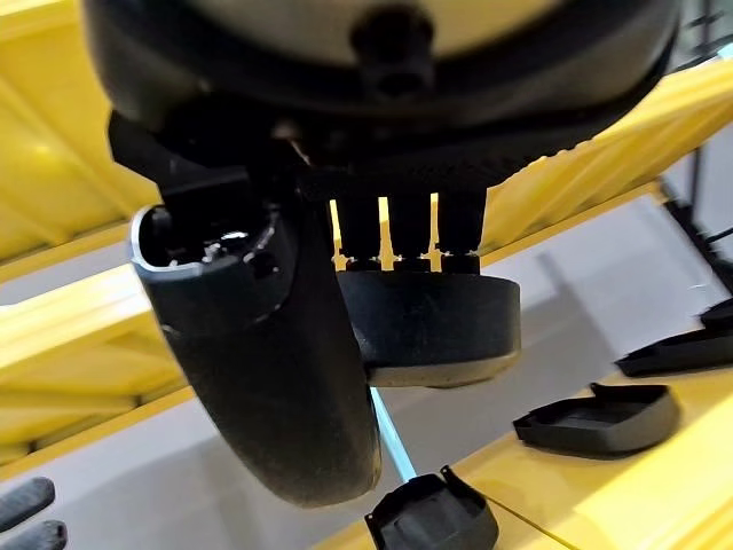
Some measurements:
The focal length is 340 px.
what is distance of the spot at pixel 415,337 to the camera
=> It's roughly 0.096 m from the lens.
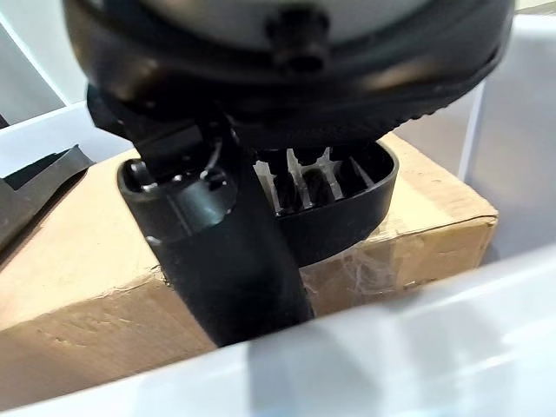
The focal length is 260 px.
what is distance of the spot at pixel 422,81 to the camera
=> It's roughly 0.054 m from the lens.
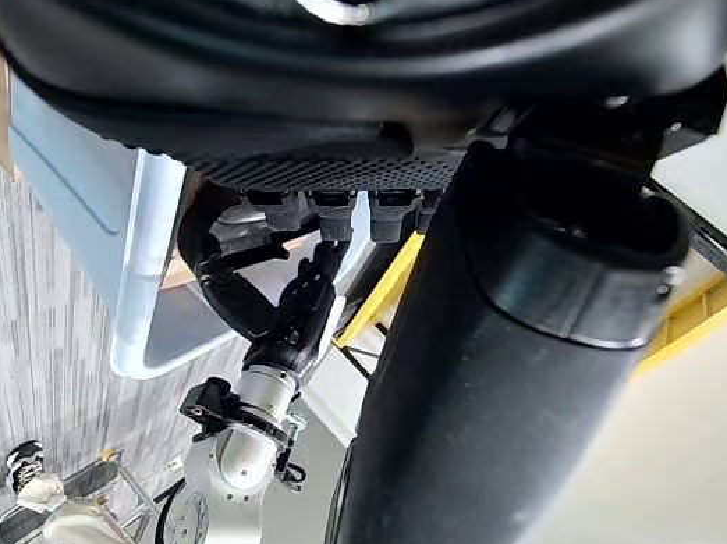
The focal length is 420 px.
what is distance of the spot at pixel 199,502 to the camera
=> It's roughly 0.323 m from the lens.
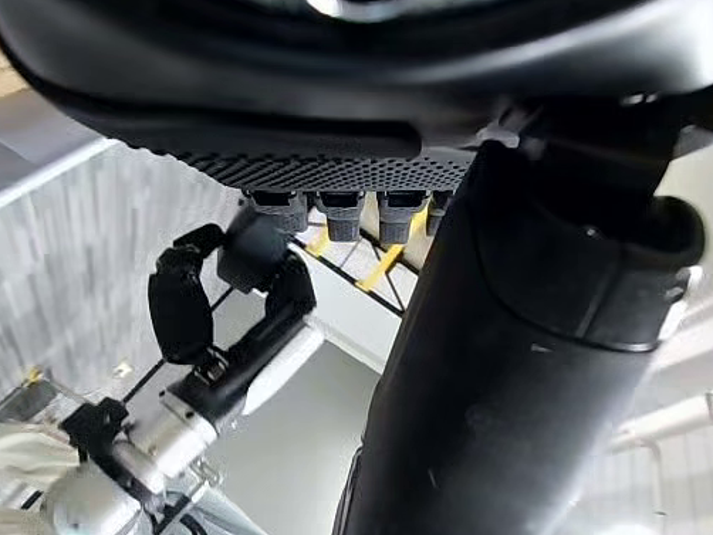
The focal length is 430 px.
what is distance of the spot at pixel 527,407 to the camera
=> It's roughly 0.072 m from the lens.
